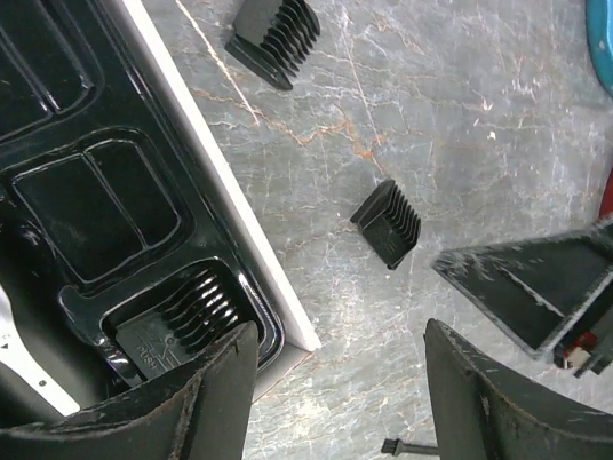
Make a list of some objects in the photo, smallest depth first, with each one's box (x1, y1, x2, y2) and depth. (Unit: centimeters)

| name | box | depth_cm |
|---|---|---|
| black cleaning brush | [225, 0, 320, 90] | 23.7 |
| black cleaning brush | [381, 438, 439, 457] | 35.6 |

